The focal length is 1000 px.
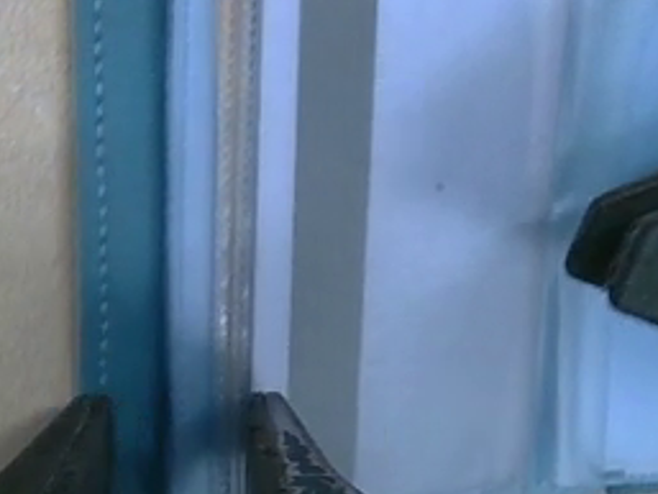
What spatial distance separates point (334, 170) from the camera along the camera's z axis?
15.0cm

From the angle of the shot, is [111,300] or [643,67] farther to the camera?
[643,67]

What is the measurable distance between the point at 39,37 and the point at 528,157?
3.15 inches

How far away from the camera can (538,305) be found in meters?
0.17

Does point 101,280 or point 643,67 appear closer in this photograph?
point 101,280

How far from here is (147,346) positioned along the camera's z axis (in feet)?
0.50

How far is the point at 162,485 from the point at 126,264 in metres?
0.04

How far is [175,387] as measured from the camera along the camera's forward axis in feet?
0.49

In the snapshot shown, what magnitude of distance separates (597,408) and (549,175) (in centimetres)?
4.4

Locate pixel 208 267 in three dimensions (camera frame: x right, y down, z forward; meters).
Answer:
(-0.018, 0.003, 0.149)

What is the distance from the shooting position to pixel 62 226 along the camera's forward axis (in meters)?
0.15

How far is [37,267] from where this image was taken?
0.14 metres

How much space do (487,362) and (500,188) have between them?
0.03 meters

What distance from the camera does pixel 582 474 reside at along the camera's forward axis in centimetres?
18.5

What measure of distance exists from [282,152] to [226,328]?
0.03m

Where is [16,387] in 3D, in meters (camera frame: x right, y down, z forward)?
(-0.047, 0.021, 0.147)

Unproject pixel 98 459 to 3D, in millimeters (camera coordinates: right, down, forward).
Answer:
(-29, 27, 125)

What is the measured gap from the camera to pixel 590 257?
0.15 meters

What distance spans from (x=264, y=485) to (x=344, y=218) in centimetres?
5.5

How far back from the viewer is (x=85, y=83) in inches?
5.59
